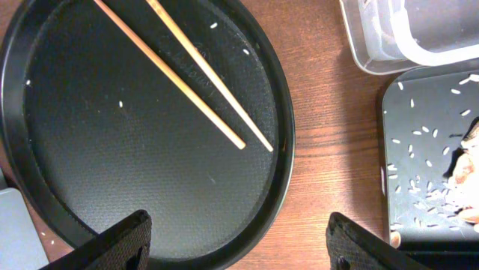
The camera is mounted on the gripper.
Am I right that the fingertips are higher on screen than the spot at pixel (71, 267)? Yes
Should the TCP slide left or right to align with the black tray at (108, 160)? Left
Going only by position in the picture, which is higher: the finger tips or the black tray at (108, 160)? The black tray at (108, 160)
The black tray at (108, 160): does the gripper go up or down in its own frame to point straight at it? Down
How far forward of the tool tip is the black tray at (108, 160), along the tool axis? About 0.186m
